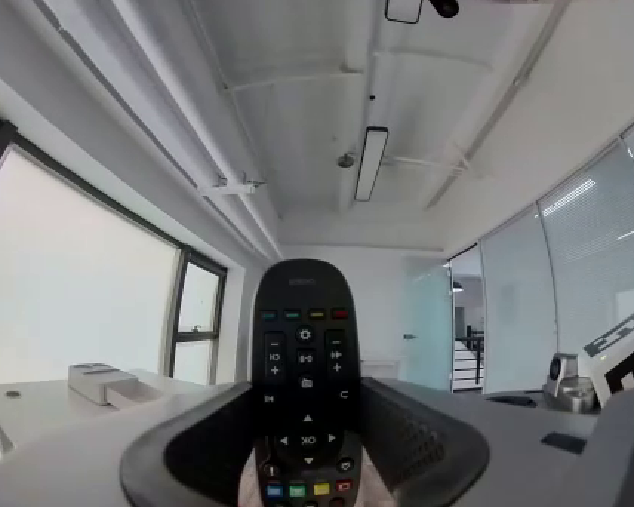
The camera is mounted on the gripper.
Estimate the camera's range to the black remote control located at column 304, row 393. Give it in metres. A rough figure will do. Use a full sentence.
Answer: Along the camera's viewing axis, the black remote control located at column 304, row 393 is 0.1 meters out.
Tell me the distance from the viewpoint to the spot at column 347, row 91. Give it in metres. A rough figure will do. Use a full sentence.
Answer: In this image, the depth of the spot at column 347, row 91 is roughly 1.9 meters.
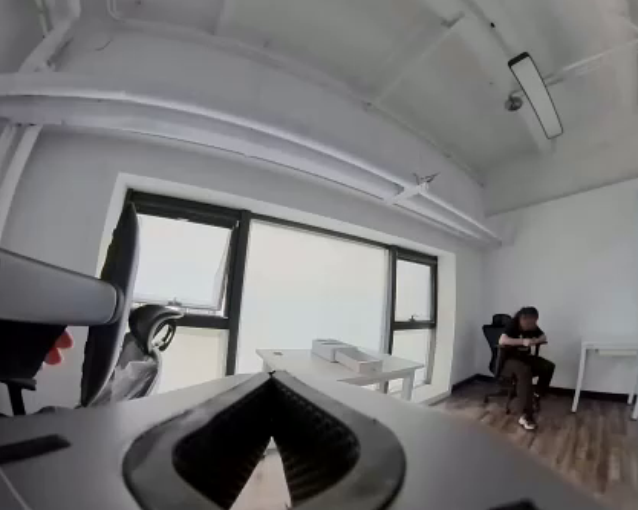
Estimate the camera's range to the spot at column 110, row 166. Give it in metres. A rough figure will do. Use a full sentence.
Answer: Along the camera's viewing axis, the spot at column 110, row 166 is 1.0 meters out.
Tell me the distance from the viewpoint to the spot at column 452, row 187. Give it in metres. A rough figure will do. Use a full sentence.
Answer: In this image, the depth of the spot at column 452, row 187 is roughly 2.9 meters.
